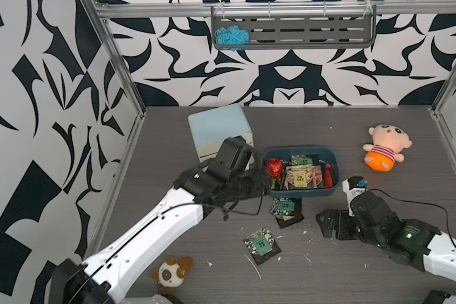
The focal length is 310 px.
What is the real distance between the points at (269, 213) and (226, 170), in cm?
37.8
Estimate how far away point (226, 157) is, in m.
0.60
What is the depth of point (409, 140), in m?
1.04
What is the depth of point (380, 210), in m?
0.61
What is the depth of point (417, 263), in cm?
56.3
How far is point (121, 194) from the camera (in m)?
1.00
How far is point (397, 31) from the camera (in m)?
1.02
